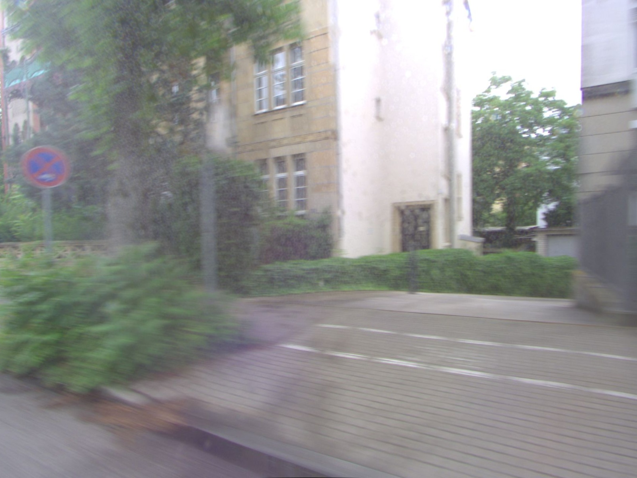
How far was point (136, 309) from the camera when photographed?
4658 millimetres

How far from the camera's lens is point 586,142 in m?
10.8

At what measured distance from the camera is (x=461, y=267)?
13.6 meters

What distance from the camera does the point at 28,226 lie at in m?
13.2

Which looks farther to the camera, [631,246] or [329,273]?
[329,273]

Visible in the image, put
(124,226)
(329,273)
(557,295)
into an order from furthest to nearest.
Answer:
(557,295) → (329,273) → (124,226)

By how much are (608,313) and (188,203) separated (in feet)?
26.5

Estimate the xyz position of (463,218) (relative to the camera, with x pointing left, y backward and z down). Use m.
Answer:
(-8.14, -22.22, -1.08)

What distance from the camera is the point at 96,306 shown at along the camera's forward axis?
494 centimetres

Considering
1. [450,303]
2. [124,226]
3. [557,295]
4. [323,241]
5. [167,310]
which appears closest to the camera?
[167,310]

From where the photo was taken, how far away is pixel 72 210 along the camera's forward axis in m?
12.0

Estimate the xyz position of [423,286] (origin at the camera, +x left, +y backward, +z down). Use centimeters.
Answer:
(-330, -1238, 144)

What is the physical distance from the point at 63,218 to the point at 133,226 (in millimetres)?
11311

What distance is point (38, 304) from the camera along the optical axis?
16.2 feet

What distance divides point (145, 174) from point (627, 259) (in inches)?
275

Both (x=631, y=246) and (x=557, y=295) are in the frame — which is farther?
(x=557, y=295)

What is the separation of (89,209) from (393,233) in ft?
43.4

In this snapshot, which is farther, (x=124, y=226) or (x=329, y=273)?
(x=329, y=273)

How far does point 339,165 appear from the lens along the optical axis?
14589 mm

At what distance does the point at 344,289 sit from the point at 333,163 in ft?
18.4

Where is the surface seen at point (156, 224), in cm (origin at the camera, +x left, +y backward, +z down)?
(588, -1407, -50)

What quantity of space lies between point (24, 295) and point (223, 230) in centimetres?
401

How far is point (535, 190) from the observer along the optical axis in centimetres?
2678
